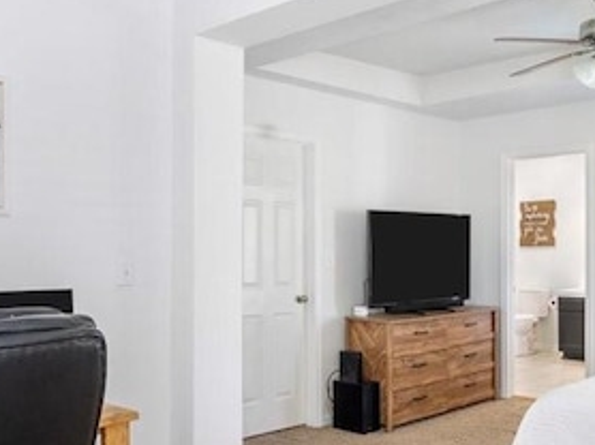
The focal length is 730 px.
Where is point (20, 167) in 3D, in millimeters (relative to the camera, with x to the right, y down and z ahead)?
(-1041, -200, 2955)

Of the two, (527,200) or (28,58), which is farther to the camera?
(527,200)

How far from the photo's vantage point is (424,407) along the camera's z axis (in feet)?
17.0

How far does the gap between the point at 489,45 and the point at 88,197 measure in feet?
8.89

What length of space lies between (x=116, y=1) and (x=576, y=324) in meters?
6.25

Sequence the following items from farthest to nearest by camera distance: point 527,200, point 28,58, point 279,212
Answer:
point 527,200
point 279,212
point 28,58

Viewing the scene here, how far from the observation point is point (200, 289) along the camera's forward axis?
3197 millimetres

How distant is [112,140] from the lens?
319 centimetres

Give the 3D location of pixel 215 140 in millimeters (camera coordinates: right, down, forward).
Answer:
(-345, -352, 3274)

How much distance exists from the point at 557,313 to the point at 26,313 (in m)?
7.35

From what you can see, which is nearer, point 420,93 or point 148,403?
point 148,403

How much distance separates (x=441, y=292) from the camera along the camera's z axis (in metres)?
5.70

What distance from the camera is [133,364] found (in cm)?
320

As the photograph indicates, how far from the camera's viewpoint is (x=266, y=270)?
5041mm

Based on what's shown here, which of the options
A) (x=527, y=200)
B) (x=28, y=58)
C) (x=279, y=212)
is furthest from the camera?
(x=527, y=200)

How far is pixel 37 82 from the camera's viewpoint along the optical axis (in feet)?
9.88

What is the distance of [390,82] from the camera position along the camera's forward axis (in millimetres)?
5303

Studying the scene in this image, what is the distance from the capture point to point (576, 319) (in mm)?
7727

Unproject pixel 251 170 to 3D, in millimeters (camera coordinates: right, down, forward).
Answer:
(-287, -339, 4950)

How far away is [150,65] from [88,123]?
1.31ft

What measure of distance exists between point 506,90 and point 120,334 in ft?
10.4

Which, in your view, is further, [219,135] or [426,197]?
[426,197]

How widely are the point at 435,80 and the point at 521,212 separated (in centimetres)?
382
